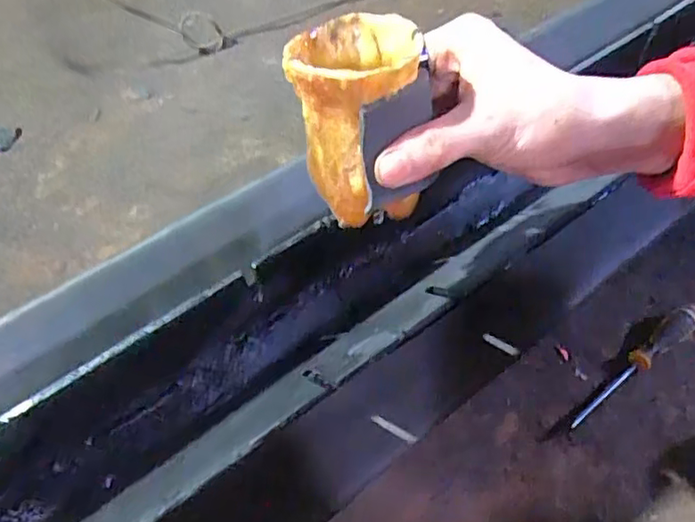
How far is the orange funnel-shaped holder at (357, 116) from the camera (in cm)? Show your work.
Endpoints: (357, 12), (357, 227)
Real size ≈ 10.0 cm
Size in the image = 227 - 12 = 215 px
Focal length ≈ 600 px
Distance from the camera = focal length · real size / size in the image = 600 · 10.0 / 215 = 27.9 cm
